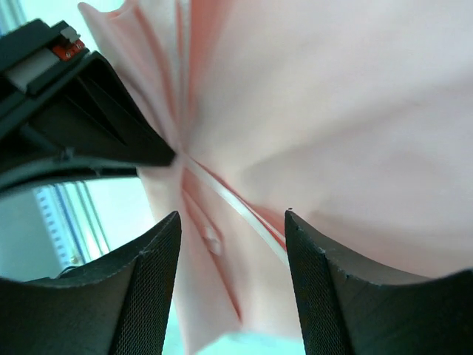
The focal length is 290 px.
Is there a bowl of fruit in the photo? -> No, there isn't one.
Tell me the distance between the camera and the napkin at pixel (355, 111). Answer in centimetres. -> About 13.8 cm
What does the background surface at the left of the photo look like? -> Pale blue-green and blurry
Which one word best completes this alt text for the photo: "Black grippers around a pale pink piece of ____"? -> Fabric
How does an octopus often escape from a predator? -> It can squirt a cloud of ink and jet away.
